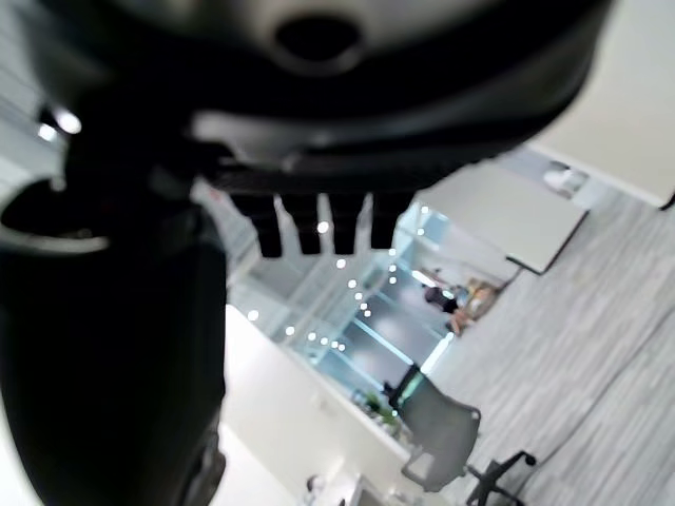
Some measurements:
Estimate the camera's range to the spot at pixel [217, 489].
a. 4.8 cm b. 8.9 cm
b. 8.9 cm
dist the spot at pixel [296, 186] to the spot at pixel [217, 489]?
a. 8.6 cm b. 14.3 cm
a. 8.6 cm
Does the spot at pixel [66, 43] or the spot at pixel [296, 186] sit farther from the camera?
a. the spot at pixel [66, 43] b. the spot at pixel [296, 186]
b. the spot at pixel [296, 186]
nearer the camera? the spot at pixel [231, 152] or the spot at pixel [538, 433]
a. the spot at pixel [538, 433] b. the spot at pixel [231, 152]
b. the spot at pixel [231, 152]
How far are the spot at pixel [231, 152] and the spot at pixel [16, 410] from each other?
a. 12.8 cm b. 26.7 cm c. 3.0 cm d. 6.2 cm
d. 6.2 cm
